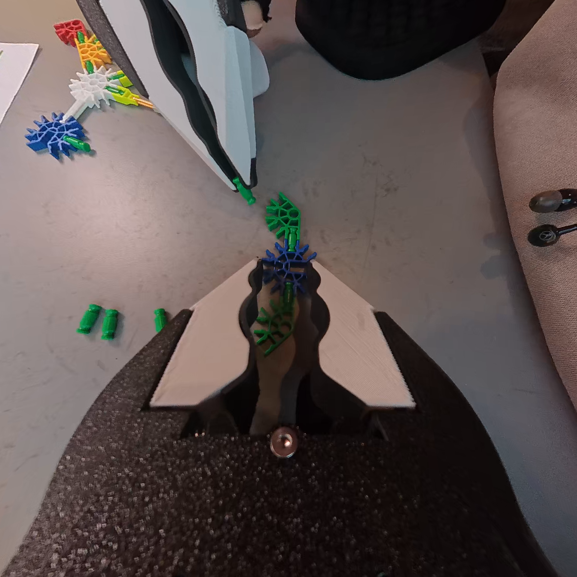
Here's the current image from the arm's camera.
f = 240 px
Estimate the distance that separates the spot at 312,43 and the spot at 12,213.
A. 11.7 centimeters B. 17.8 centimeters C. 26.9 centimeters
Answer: C
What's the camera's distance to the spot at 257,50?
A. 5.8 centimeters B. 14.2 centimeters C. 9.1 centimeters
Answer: B
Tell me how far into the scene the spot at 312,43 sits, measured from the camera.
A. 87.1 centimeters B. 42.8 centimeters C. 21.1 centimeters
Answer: C
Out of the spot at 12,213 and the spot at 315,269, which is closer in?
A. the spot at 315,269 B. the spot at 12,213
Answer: A
